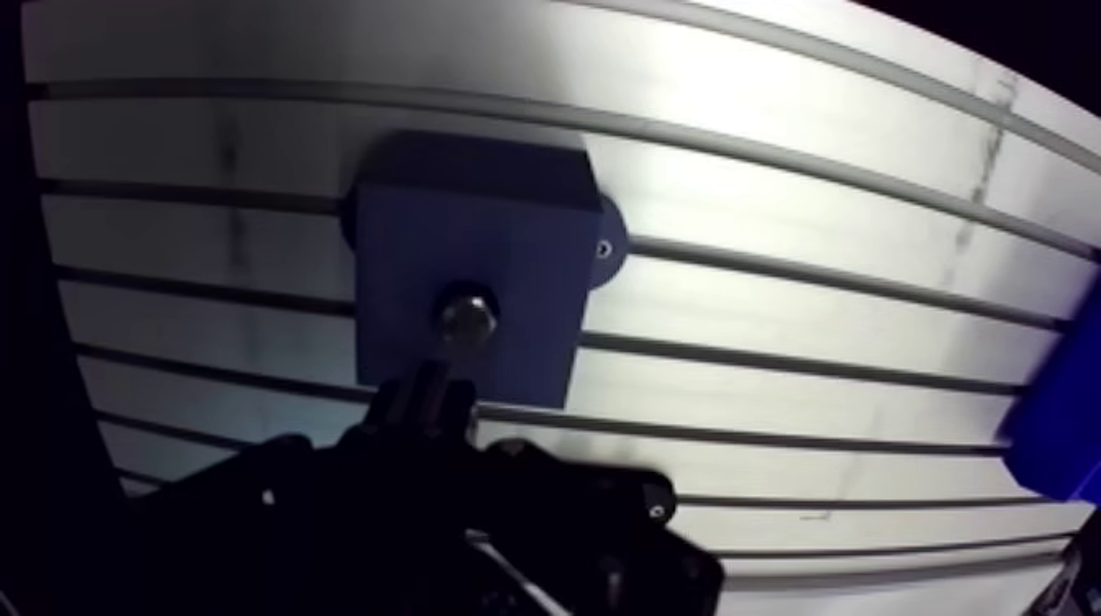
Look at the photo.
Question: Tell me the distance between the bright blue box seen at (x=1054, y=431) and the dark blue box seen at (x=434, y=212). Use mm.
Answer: 372 mm

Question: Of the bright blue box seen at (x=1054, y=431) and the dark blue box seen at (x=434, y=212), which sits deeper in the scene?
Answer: The bright blue box

